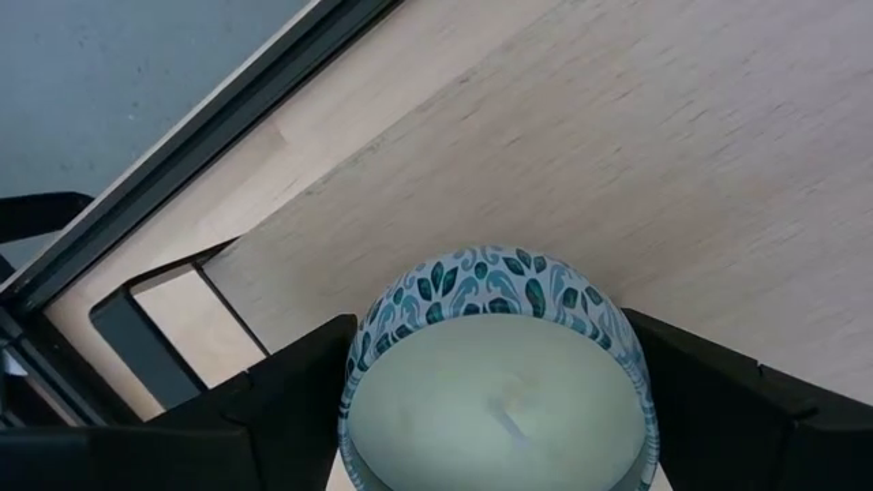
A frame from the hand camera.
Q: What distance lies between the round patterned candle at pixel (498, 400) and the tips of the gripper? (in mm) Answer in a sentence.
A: The straight-line distance between the gripper tips and the round patterned candle at pixel (498, 400) is 30 mm.
